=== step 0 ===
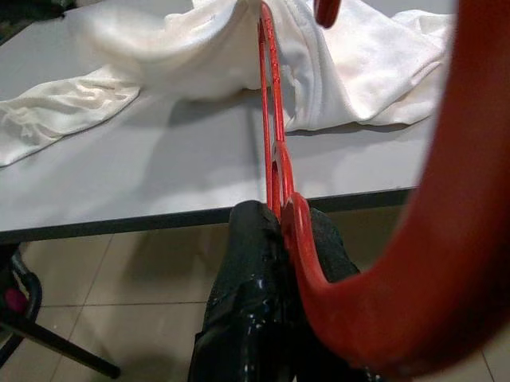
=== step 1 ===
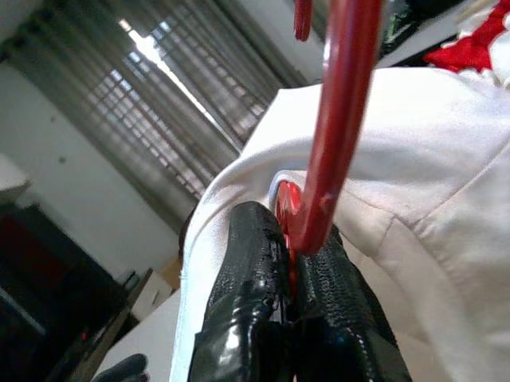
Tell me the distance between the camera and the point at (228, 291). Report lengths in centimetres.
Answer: 6.1
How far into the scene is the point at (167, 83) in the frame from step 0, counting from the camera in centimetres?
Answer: 26.7
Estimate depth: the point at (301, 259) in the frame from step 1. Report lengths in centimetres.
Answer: 6.8
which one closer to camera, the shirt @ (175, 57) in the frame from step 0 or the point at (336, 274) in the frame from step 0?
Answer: point at (336, 274) in the frame from step 0
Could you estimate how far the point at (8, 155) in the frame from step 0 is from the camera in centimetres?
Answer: 32.2
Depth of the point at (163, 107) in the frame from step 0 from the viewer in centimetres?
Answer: 31.9
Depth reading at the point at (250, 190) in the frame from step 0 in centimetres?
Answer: 21.5
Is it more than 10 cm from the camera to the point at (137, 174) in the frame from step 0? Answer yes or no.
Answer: Yes
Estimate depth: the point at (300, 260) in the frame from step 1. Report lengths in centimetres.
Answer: 6.8
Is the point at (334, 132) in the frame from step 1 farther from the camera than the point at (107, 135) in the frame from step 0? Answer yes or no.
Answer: No
